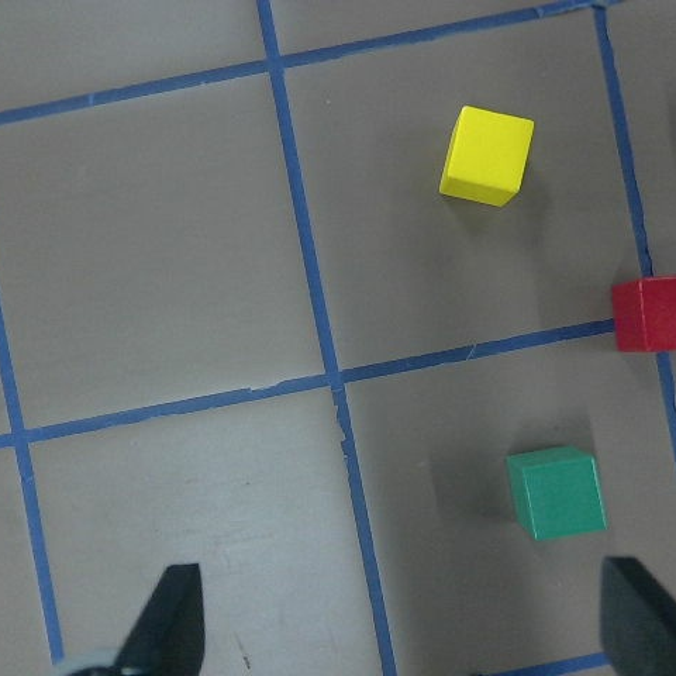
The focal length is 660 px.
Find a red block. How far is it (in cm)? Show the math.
Position in the image: (662, 313)
Endpoints: (661, 276), (668, 349)
Size in pixels = sqrt((668 - 661)**2 + (349 - 276)**2) = 73 px
Actual size ~ 4.9 cm
Distance from the camera = focal length * actual size / size in pixels = 660 * 4.9 / 73 = 44.3 cm
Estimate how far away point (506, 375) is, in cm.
47.9
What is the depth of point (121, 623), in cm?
48.5
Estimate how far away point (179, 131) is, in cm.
47.5
